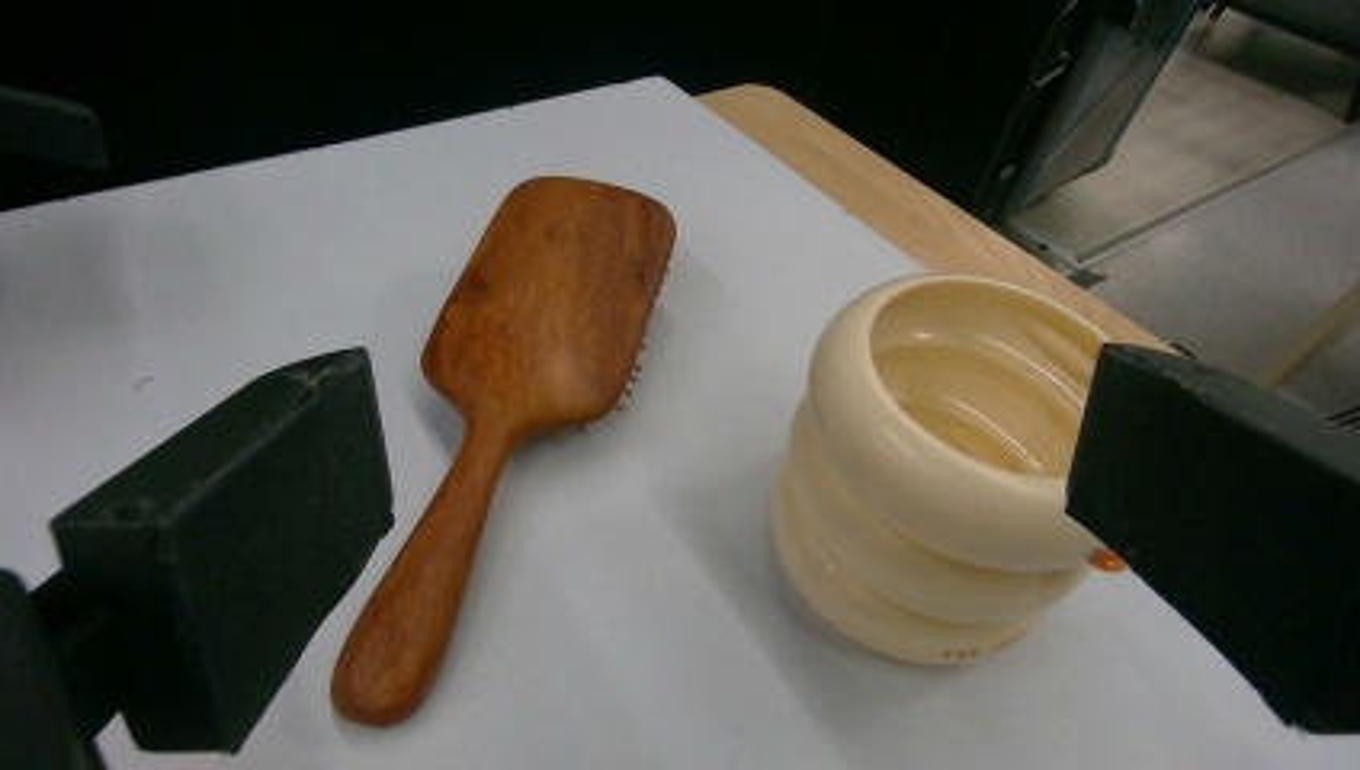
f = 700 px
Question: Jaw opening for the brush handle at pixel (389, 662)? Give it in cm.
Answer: About 2.4 centimetres.

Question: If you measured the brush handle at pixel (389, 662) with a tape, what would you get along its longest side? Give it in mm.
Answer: About 99 millimetres.

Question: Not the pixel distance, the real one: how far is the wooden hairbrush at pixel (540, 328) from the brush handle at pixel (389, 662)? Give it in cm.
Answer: About 12.8 centimetres.

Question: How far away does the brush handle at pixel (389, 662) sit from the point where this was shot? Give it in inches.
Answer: About 8.2 inches.

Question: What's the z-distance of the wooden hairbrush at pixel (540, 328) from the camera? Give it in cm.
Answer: About 27.3 centimetres.

